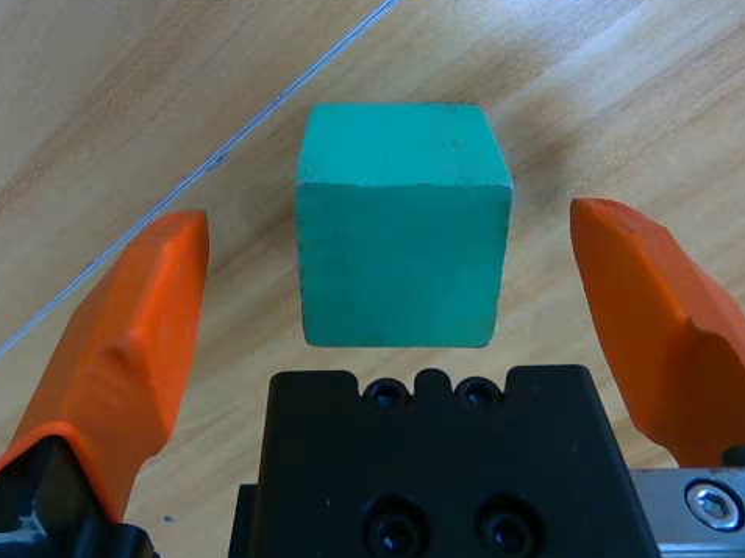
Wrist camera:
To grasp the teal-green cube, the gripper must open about 1.6 inches.
